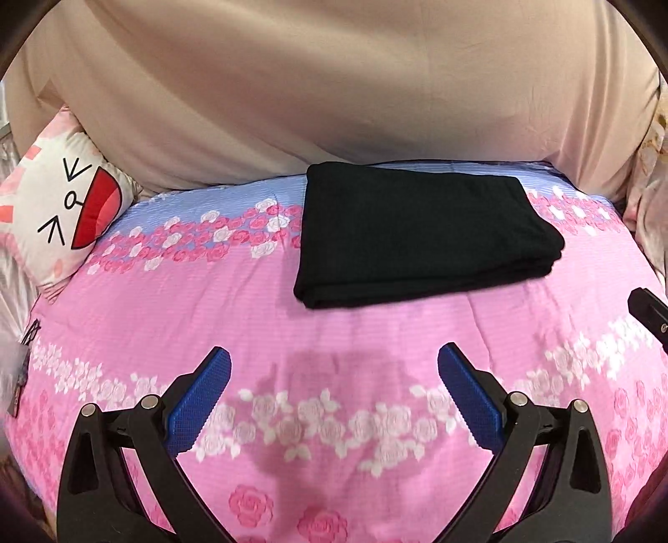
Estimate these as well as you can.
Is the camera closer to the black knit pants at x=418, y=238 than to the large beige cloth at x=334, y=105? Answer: Yes
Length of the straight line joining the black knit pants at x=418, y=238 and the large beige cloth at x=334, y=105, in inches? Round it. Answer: 8 in
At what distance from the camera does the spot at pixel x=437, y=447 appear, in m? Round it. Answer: 0.15 m
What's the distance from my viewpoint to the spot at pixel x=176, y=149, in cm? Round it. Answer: 37 cm
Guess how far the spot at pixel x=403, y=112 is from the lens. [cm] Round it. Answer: 29 cm
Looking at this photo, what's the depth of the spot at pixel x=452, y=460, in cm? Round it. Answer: 14 cm
